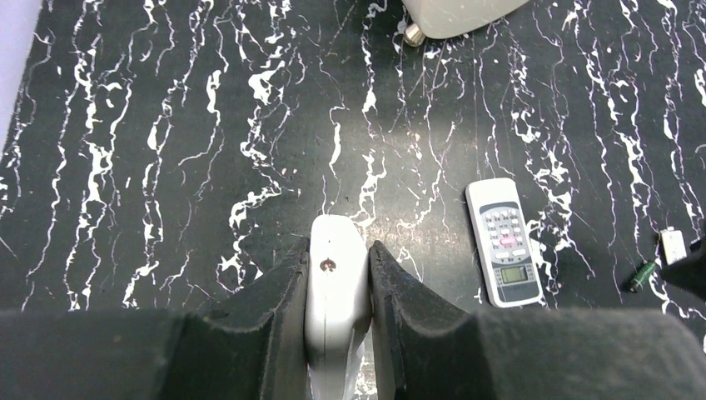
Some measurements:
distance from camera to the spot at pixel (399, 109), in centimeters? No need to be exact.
Its depth is about 42 centimetres.
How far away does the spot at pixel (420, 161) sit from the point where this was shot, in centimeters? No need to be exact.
40 centimetres or so.
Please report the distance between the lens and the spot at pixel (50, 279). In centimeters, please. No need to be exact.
Close to 35 centimetres.
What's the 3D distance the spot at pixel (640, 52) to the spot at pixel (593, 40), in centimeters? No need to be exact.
They're about 6 centimetres apart.
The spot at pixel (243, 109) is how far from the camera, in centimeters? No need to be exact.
That's 40 centimetres.
